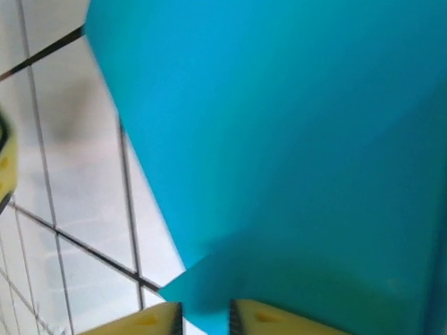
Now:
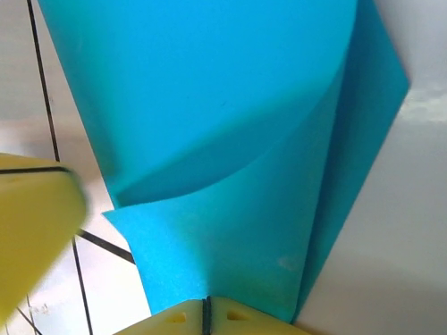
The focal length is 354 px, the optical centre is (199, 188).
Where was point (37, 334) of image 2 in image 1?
out of view
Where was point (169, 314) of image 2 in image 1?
on the gripper
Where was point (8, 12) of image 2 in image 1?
[85, 52]
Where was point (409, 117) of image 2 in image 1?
out of view
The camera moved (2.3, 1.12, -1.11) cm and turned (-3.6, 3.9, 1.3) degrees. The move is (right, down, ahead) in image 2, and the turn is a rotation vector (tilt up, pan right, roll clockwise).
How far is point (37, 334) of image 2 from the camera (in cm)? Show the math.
Match in image 1: out of view, so can't triangulate
Depth ≈ 25.3 cm
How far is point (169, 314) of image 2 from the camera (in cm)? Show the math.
Match in image 1: it moves with the camera, so can't triangulate
Depth ≈ 8.0 cm
